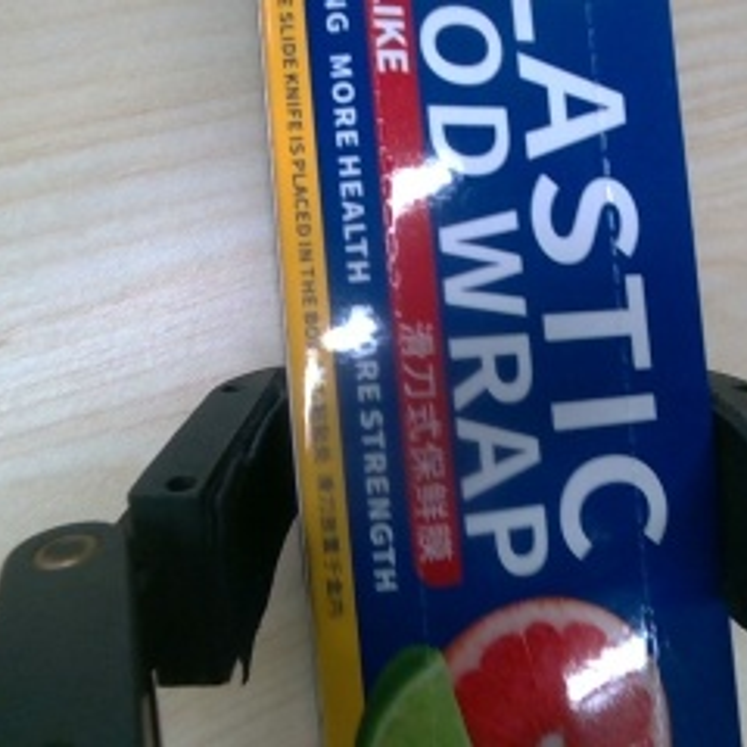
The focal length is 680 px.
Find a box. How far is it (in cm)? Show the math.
Position in the image: (493, 309)
Edges: (293, 390), (702, 353)
Size in pixels = √((702 - 293)² + (390 - 353)²) = 411 px
Real size ≈ 5.0 cm
Distance from the camera = focal length × real size / size in pixels = 680 × 5.0 / 411 = 8.3 cm
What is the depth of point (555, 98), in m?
0.08
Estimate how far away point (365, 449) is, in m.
0.08
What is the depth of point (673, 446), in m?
0.08
